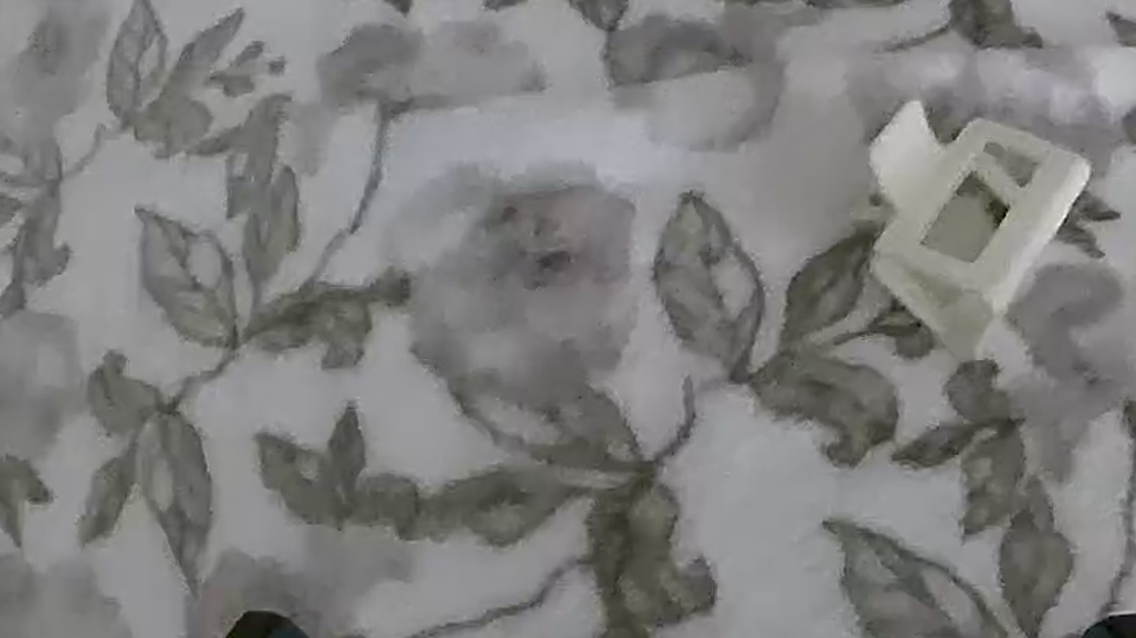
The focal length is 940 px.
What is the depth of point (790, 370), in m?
0.222
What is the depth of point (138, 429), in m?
0.217
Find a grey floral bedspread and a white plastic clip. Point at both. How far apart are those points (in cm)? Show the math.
Grey floral bedspread: at (312, 167), depth ≈ 24.4 cm
White plastic clip: at (982, 202), depth ≈ 20.9 cm
Difference in the image plane ≈ 17.4 cm
Depth difference = 24.4 - 20.9 = 3.5 cm
Straight-line distance = √(difference in the image plane² + depth difference²) = √(17.4² + 3.5²) = 17.7 cm
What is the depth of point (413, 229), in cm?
23.5
